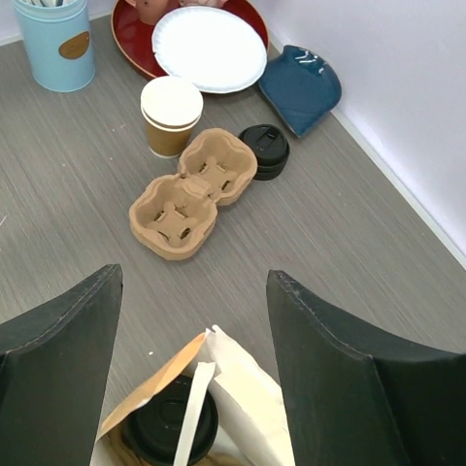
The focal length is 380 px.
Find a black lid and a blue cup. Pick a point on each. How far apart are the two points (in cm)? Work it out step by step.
Black lid: at (266, 140), depth ≈ 61.7 cm
Blue cup: at (56, 31), depth ≈ 53.6 cm
Gap in the image plane ≈ 34.1 cm
Depth gap = 61.7 − 53.6 = 8.1 cm
Straight-line distance = √(gap in the image plane² + depth gap²) = √(34.1² + 8.1²) = 35.0 cm
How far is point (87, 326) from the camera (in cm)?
10.5
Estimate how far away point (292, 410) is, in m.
0.108
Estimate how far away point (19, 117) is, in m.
0.609
